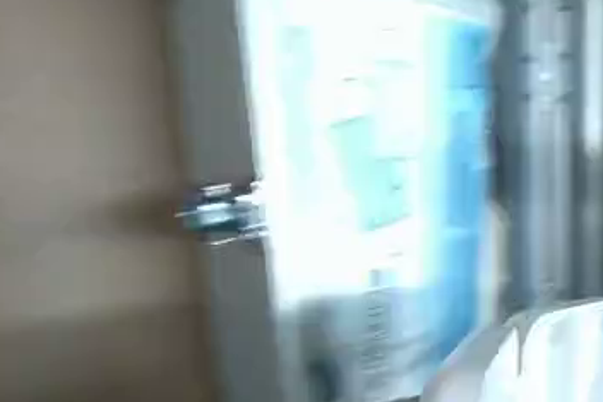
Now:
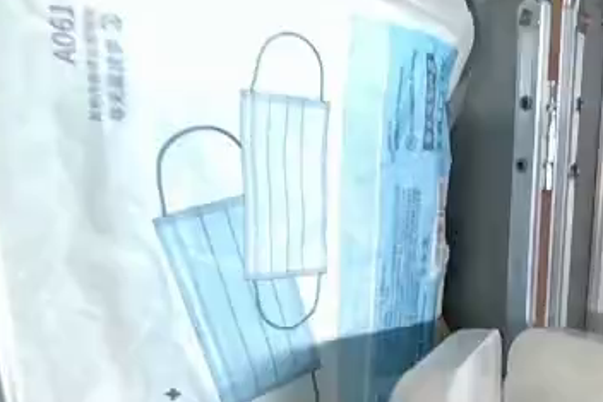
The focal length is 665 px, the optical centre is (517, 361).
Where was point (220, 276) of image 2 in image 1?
[359, 158]
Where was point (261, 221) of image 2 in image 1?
[379, 129]
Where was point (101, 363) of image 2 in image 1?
[305, 199]
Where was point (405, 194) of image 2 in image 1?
[460, 114]
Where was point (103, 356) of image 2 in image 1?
[306, 196]
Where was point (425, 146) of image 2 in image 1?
[472, 86]
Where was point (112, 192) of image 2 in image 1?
[310, 113]
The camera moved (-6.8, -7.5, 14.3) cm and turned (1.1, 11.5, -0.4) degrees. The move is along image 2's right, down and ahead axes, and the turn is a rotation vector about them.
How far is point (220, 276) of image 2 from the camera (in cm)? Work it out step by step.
In image 1: (359, 158)
Lens distortion: small
Corrected for the turn = (359, 158) rotated by (-1.1, -11.5, 0.4) degrees = (212, 156)
Parallax in y = 156 - 276 = -120 px
Pixels from centre = 156 - 361 = -205 px
Depth = (focal length × move down - pixels from centre × move ahead) / parallax = (665 × (-7.5) - (-205) × 14.3) / (-120) = (-4987.5 - (-2931.5)) / (-120) = -2056 / (-120) = 17.1 cm
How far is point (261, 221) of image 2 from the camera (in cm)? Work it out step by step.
In image 1: (379, 129)
Lens distortion: small
Corrected for the turn = (379, 129) rotated by (-1.1, -11.5, 0.4) degrees = (235, 127)
Parallax in y = 127 - 221 = -94 px
Pixels from centre = 127 - 361 = -234 px
Depth = (focal length × move down - pixels from centre × move ahead) / parallax = (665 × (-7.5) - (-234) × 14.3) / (-94) = (-4987.5 - (-3346.2)) / (-94) = -1641.3 / (-94) = 17.5 cm
